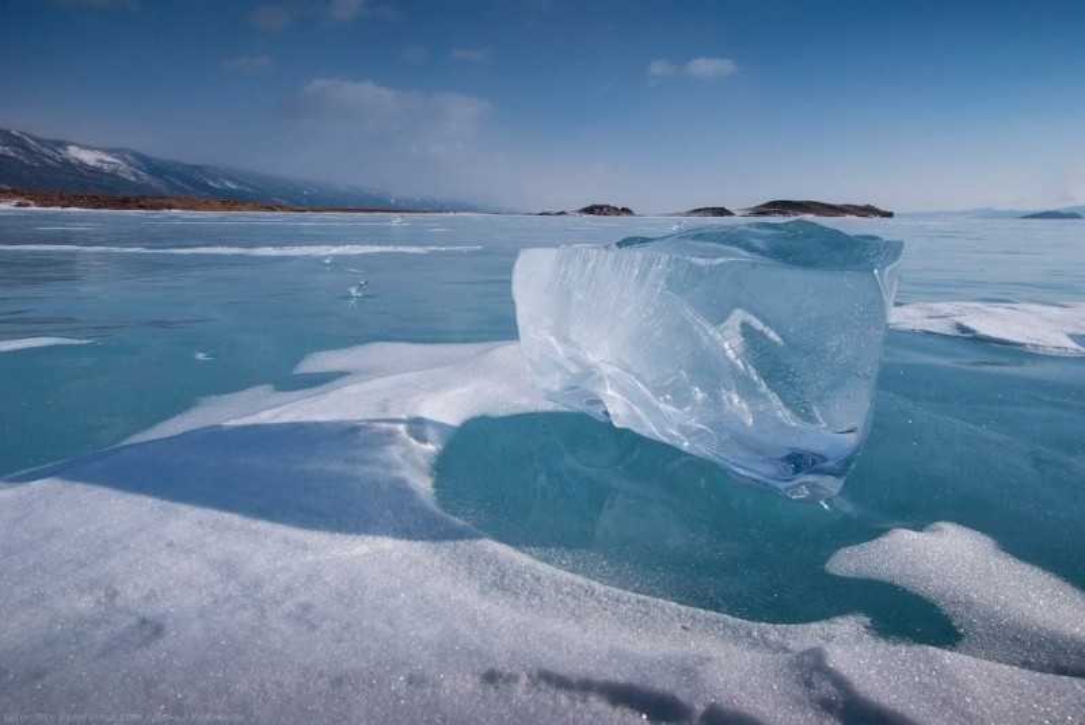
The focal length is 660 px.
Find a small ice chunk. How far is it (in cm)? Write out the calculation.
Pixel: (719, 342)
Edge pixels: (518, 312), (876, 366)
Apparent size = √((876 − 518)² + (366 − 312)²) = 362 px
Real size ≈ 42.0 cm
Distance from the camera = focal length × real size / apparent size = 660 × 42.0 / 362 = 76.6 cm
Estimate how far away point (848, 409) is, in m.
0.690
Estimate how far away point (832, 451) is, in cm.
69.6
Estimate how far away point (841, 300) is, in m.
0.702
